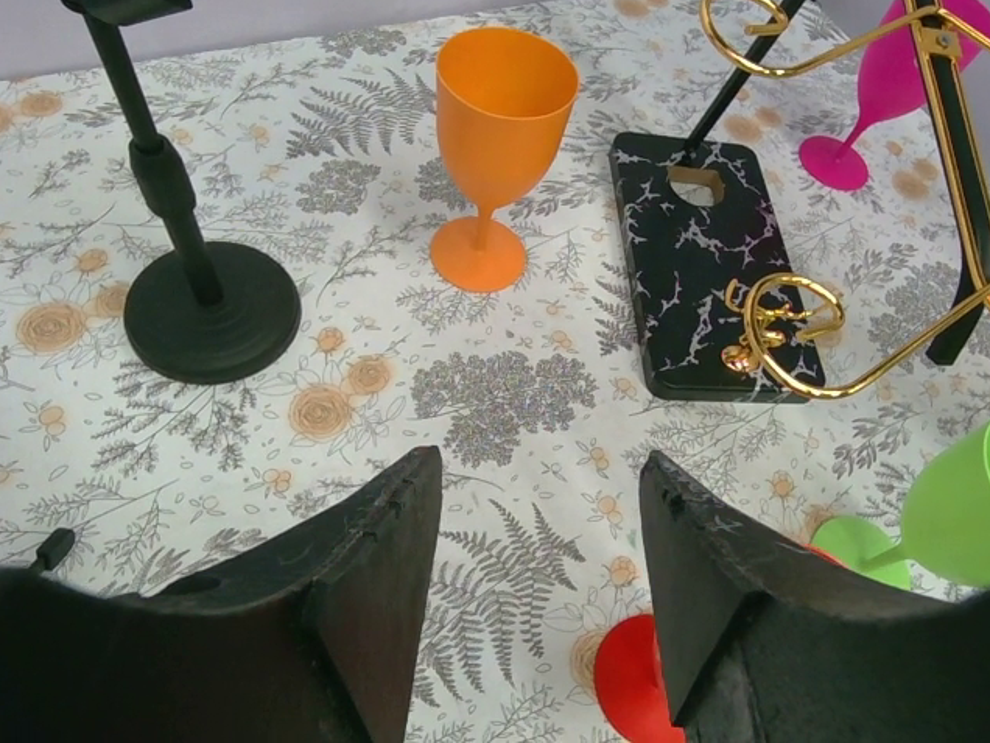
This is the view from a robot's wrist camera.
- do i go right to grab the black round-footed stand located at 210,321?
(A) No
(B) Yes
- (A) No
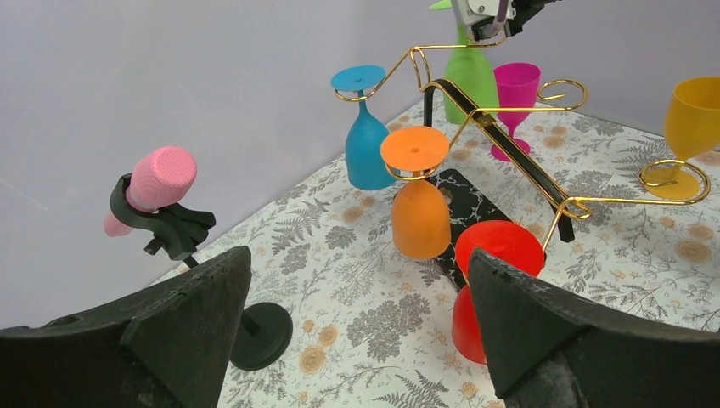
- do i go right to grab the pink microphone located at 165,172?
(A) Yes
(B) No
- (B) No
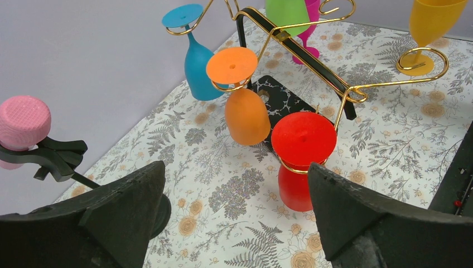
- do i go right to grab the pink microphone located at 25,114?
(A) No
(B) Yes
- (A) No
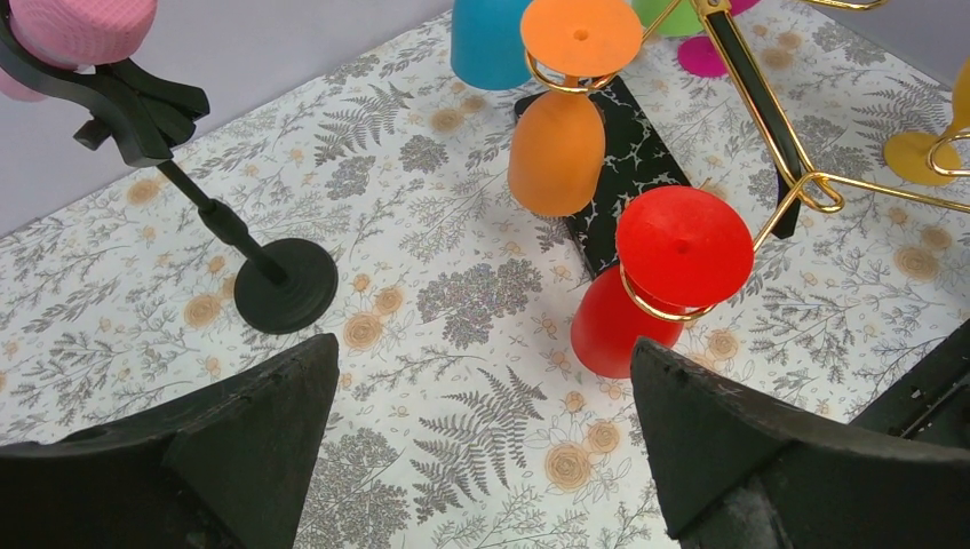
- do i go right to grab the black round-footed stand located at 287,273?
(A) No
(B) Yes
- (A) No
